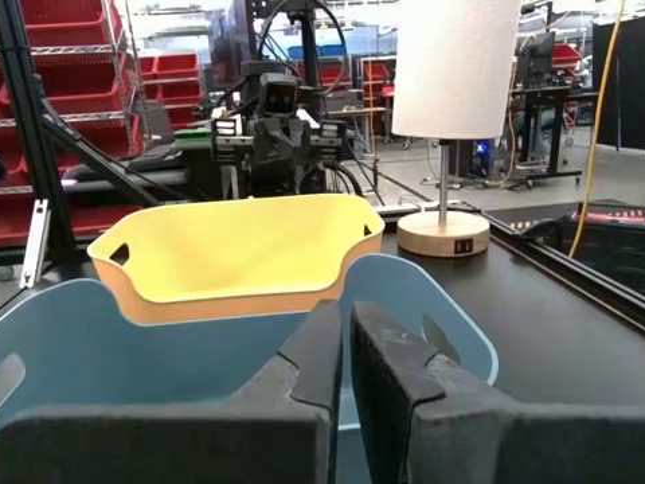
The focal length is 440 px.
How far off is the surface at (81,358) from whoever took this picture? [millimeters] A rough figure will do. Just the number. -> 328
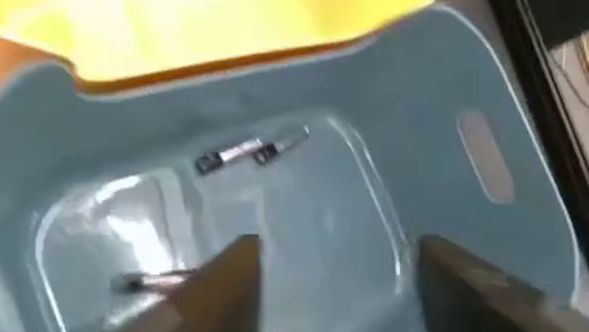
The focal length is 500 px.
How far off is the surface at (320,253) from whoever took this picture? [millimeters] A rough figure will do. Just the number. -> 343
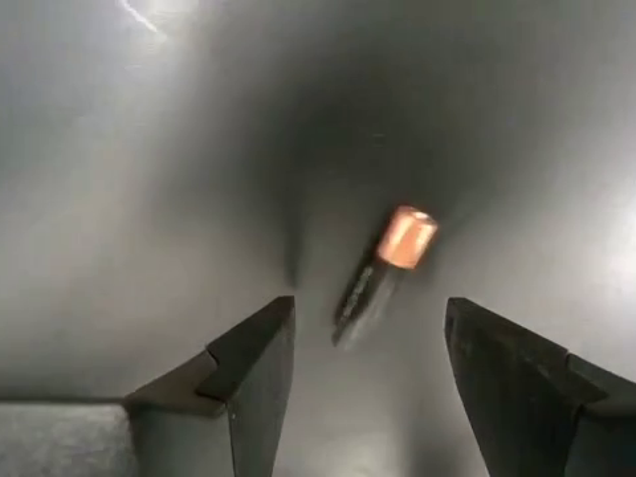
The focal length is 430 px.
How far off is the surface at (89,196) from whoever took this picture? [millimeters] A rough figure will do. Just the number. -> 113
